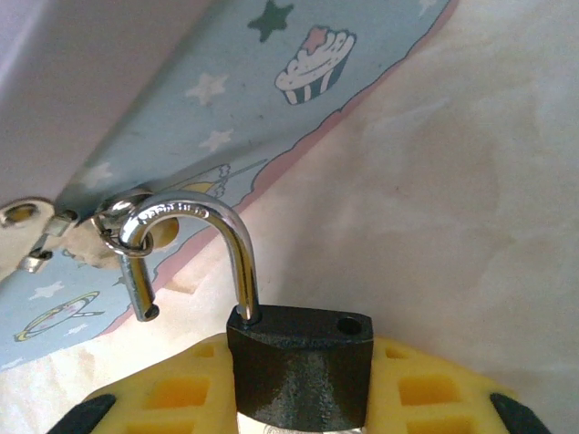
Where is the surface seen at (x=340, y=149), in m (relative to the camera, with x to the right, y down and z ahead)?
(0.014, -0.018, 0.096)

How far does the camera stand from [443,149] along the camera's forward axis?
84 millimetres

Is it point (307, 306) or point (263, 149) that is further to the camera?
point (307, 306)

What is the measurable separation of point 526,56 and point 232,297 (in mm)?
99

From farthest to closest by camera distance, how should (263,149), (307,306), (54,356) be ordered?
(54,356) → (307,306) → (263,149)

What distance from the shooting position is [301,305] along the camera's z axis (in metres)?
0.103

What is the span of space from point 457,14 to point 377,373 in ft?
0.267

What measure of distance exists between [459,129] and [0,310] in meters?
0.116

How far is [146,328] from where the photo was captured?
0.436 ft

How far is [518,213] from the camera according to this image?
78 millimetres

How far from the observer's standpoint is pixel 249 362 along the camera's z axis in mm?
78

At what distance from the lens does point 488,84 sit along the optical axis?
0.079m

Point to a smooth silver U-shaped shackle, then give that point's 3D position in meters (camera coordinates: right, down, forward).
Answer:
(217, 213), at (-0.014, -0.001, 0.070)

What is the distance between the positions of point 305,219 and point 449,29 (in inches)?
2.27

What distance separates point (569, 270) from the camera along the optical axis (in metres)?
0.074

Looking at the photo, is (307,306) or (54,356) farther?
(54,356)

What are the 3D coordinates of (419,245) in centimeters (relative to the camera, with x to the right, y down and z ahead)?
(3.2, 0.7, 8.8)

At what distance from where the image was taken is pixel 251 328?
0.256 feet
